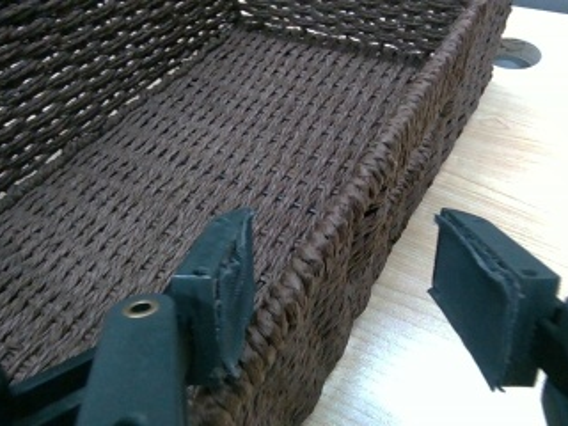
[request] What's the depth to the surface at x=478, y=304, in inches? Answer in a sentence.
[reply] The surface at x=478, y=304 has a depth from the camera of 2.9 in.
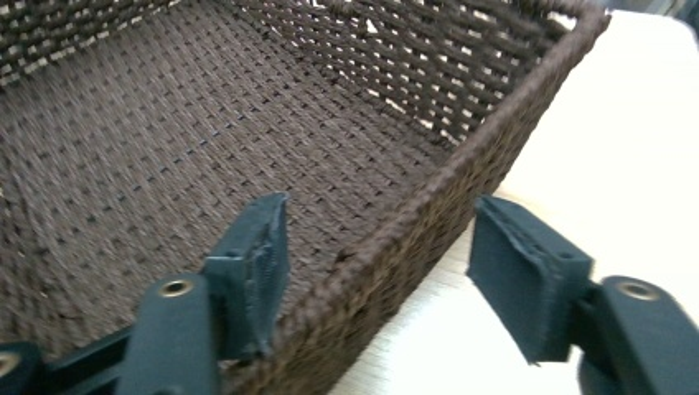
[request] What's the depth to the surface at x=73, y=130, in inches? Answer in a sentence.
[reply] The surface at x=73, y=130 has a depth from the camera of 11.1 in.
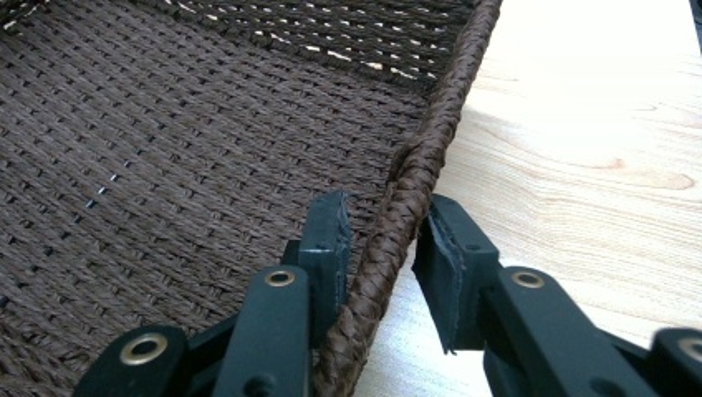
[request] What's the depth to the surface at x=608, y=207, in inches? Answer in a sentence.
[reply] The surface at x=608, y=207 has a depth from the camera of 8.7 in.
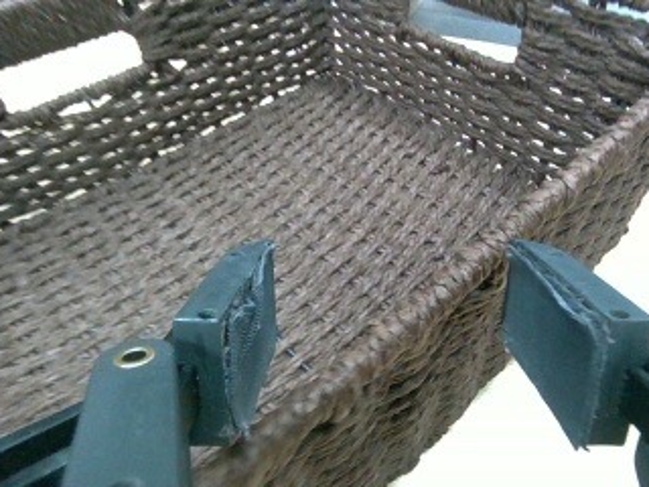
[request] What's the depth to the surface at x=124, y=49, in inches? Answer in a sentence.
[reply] The surface at x=124, y=49 has a depth from the camera of 17.6 in.
